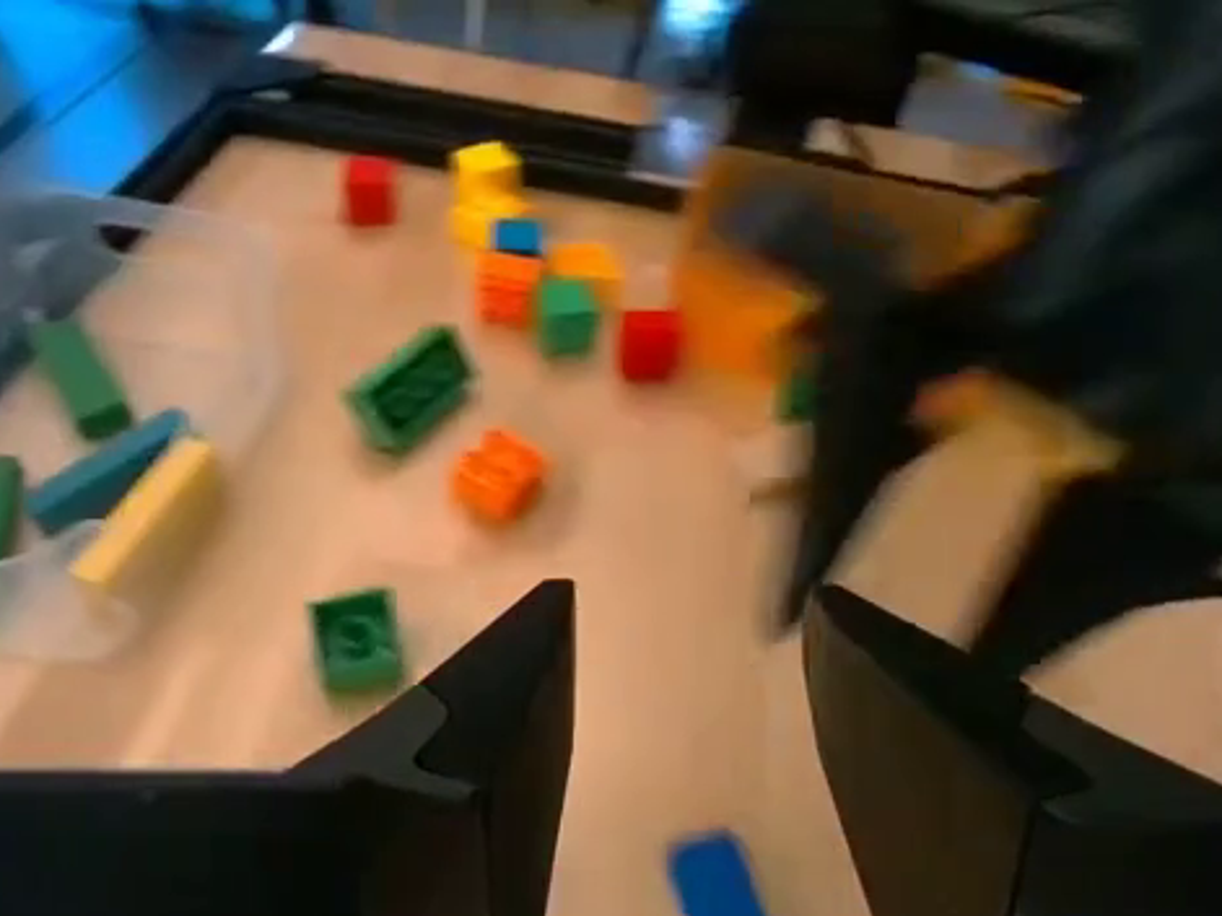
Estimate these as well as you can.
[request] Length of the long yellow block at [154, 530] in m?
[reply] 0.073
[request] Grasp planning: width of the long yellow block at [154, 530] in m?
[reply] 0.035
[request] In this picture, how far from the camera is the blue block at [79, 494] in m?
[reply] 0.353
